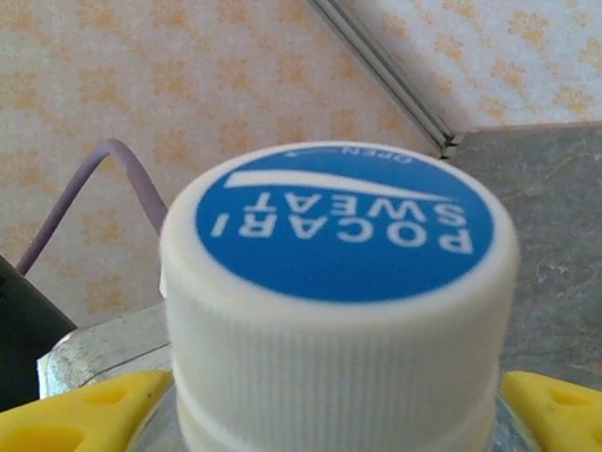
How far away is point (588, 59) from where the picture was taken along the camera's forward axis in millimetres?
583

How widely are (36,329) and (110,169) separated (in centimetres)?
56.1

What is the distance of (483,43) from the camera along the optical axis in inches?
26.61

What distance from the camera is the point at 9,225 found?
66.8 cm

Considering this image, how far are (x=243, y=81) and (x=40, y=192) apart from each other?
0.312 m

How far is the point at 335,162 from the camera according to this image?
0.075m

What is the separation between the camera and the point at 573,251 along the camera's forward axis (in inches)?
21.86

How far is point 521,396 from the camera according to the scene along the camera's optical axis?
8.2 centimetres

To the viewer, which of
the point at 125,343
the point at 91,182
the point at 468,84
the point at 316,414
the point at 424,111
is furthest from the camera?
the point at 424,111

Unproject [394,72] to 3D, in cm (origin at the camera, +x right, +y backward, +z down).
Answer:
(15.6, -85.0, -25.7)

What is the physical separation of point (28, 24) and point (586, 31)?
0.663 meters

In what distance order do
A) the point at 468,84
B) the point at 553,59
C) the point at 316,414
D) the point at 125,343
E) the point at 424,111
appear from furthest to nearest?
the point at 424,111, the point at 468,84, the point at 553,59, the point at 125,343, the point at 316,414

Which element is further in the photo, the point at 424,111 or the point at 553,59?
the point at 424,111

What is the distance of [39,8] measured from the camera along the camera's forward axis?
64.7 cm

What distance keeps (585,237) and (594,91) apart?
0.656 feet

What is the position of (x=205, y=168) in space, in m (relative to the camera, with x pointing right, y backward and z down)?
(-0.138, -0.763, -0.085)

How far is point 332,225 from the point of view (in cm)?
6.3

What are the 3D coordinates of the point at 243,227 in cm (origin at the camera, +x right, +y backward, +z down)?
(-0.7, -6.3, 0.0)

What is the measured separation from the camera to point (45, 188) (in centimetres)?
67.9

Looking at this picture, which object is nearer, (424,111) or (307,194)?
(307,194)

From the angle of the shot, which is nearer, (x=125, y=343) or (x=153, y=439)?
(x=153, y=439)

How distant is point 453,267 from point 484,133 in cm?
82.8

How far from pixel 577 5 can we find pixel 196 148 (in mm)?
518
